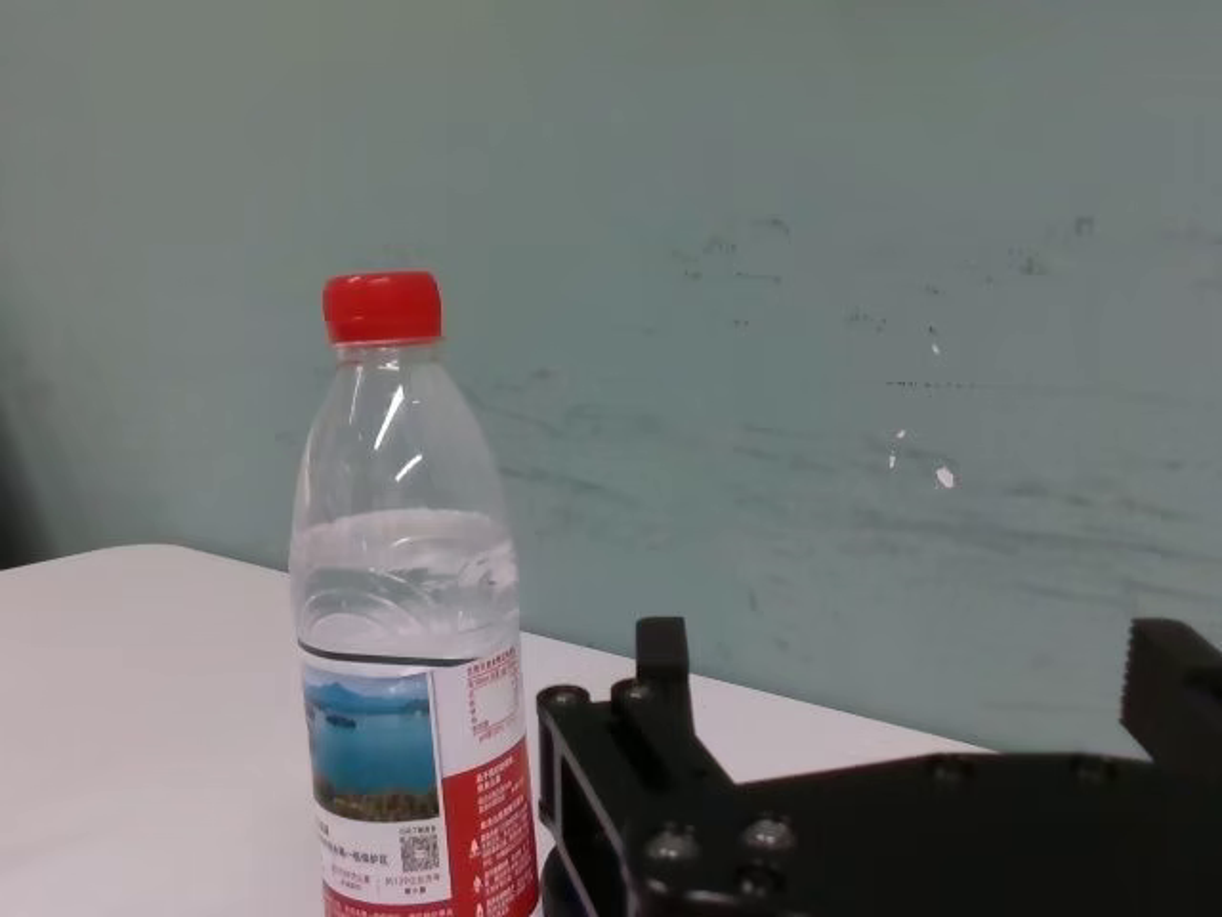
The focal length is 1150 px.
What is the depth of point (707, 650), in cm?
63.1
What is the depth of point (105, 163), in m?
0.947
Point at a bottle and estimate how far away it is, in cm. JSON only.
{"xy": [401, 554], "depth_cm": 30.7}
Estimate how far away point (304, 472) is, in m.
0.324
